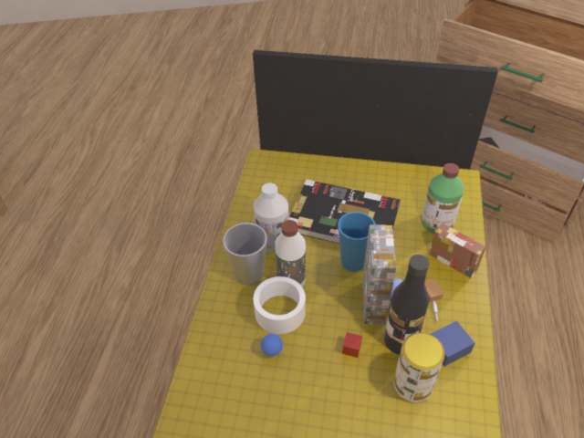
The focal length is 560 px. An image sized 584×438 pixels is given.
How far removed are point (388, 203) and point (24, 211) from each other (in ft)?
5.20

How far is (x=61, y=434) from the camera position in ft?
5.20

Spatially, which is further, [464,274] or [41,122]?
[41,122]

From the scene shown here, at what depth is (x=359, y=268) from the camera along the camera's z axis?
111.7 centimetres

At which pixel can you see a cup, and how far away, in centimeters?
(350, 245), 105.4 centimeters

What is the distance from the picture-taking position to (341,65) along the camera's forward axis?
4.382 ft

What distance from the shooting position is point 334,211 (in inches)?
47.73

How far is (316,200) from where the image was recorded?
123.6 centimetres

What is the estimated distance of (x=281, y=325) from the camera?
1.01 metres

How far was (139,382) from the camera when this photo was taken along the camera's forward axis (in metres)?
1.69

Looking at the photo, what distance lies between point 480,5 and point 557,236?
33.25 inches

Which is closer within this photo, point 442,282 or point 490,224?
point 442,282

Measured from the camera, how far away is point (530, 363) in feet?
5.58

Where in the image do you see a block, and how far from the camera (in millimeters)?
[433, 290], 1070 millimeters

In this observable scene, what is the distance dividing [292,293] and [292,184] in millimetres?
319

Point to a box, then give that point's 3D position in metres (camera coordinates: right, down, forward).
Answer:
[456, 250], at (0.321, 0.061, 1.086)

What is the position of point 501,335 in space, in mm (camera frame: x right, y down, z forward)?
(666, 370, 1770)

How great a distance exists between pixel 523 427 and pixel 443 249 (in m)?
0.78

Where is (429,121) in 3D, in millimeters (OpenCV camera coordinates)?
(348, -246, 1412)

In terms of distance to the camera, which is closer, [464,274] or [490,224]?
[464,274]
